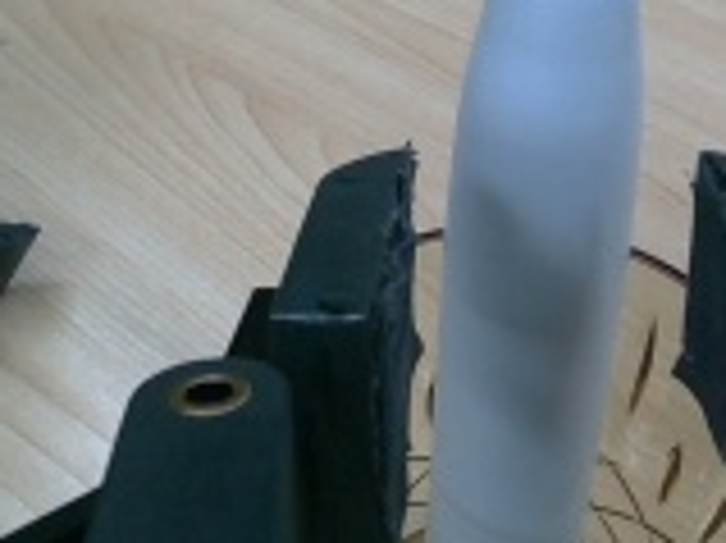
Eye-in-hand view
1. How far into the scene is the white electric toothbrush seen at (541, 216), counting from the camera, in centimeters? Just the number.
9.3
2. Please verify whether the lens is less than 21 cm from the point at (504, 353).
Yes
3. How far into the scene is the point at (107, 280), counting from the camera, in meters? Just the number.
0.269
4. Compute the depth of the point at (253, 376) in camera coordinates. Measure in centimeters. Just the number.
7.3
